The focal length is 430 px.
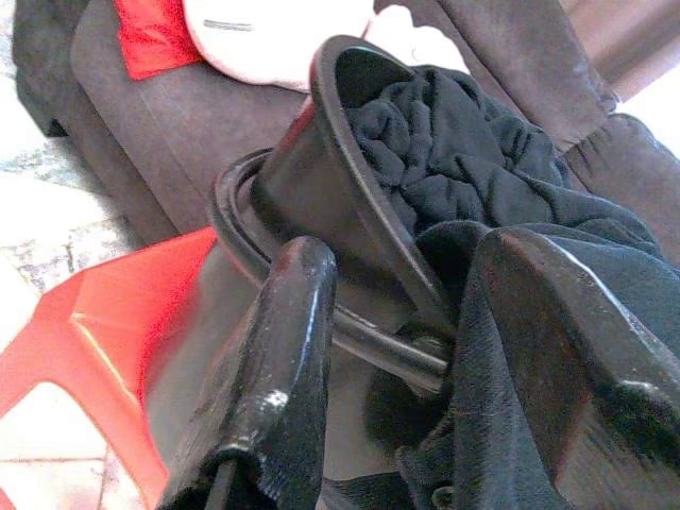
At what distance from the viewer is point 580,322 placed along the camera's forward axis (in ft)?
0.211

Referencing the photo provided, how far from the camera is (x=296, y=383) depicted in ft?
0.196

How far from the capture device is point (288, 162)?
221 millimetres

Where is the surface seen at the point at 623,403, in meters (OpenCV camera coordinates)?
(0.037, 0.020, 0.056)

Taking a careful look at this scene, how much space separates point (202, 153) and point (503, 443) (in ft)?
2.076

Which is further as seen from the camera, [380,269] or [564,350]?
[380,269]

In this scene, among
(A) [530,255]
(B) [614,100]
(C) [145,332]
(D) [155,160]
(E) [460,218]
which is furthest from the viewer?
(B) [614,100]

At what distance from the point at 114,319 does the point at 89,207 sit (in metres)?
0.638

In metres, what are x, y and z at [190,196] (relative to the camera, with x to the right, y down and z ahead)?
(-0.236, -0.079, 0.670)

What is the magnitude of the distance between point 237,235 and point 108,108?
60.4 centimetres

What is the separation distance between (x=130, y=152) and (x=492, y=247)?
0.717 m

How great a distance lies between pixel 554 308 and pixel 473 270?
1.91 inches

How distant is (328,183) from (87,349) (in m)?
0.267

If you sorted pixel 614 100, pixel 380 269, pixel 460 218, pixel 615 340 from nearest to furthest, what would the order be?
pixel 615 340
pixel 380 269
pixel 460 218
pixel 614 100

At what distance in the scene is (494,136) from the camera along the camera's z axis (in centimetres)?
31.8

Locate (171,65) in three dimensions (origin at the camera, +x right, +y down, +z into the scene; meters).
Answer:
(-0.256, -0.271, 0.646)

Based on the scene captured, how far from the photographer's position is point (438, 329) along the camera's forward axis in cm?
15.0

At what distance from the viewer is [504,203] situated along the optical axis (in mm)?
278

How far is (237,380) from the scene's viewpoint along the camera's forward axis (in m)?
0.060

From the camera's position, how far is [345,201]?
0.620 feet

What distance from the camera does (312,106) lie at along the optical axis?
0.213 metres

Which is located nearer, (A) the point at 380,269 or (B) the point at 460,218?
(A) the point at 380,269

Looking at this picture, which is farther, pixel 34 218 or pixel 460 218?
pixel 34 218
